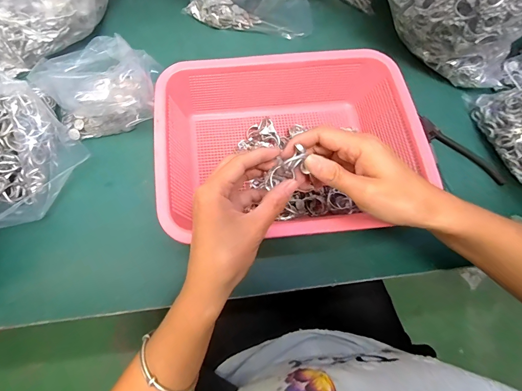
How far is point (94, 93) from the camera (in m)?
0.368
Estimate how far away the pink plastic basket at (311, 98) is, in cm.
40.0
